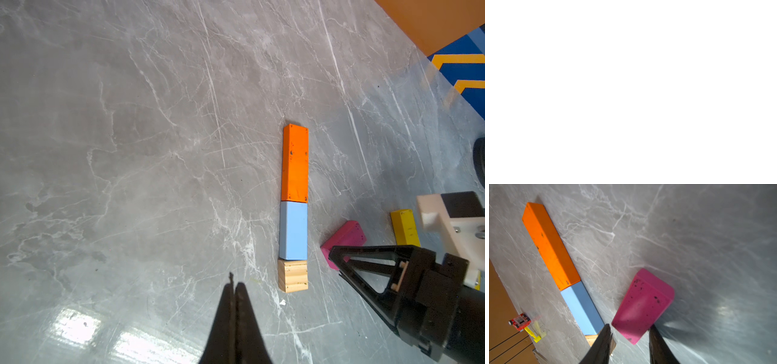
**Question:** Roughly how far is the spot at pixel <609, 350> from the pink block at <643, 303> in the actual scene?
**Answer:** 2.1 in

**Question:** The spot at pixel <673, 242> is how far from the spot at pixel <567, 288>?
**Answer:** 4.5 in

**Question:** which one is more distant the spot at pixel <749, 339> or the spot at pixel <692, 355>
**Answer:** the spot at pixel <692, 355>

**Question:** I want to know how far the pink block at <643, 303> is from the camera.
**Answer:** 2.9 in

**Question:** For the spot at pixel <609, 350> and the spot at pixel <581, 287>, whose distance to the camera is larger?
**Answer:** the spot at pixel <581, 287>

**Question:** If you stretched a string from the spot at pixel <666, 283> straight to the spot at pixel <692, 355>, how long would it be?
**Answer:** 2.5 in

**Question:** How far from the spot at pixel <749, 339> is the spot at pixel <581, 287>?
**Answer:** 5.7 in

